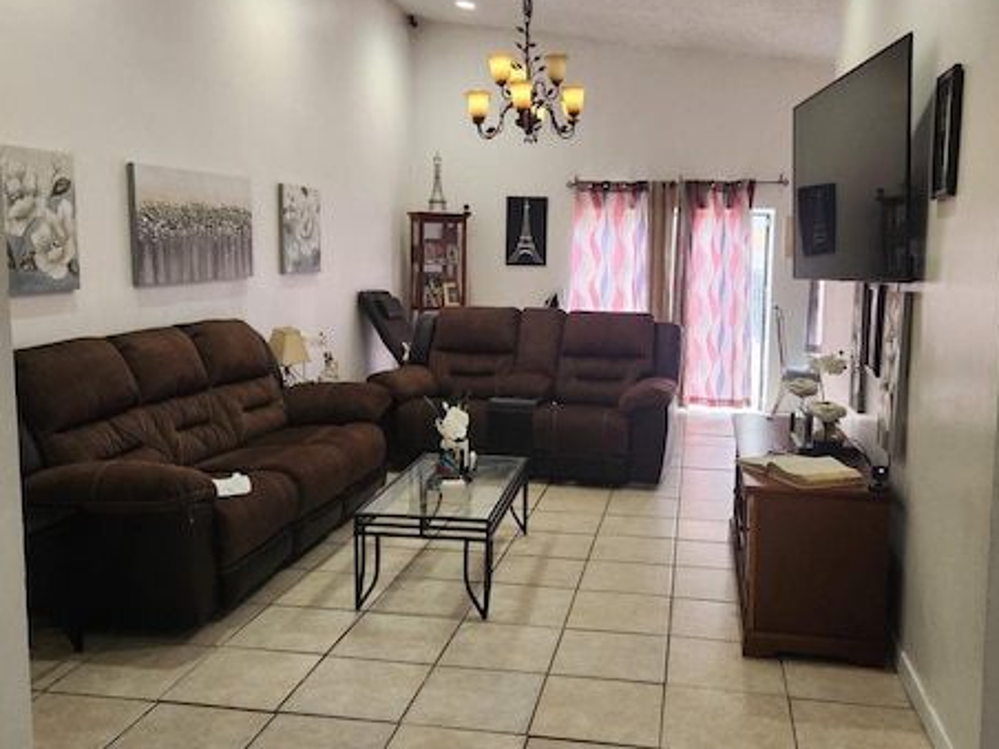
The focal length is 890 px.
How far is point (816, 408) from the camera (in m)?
3.545
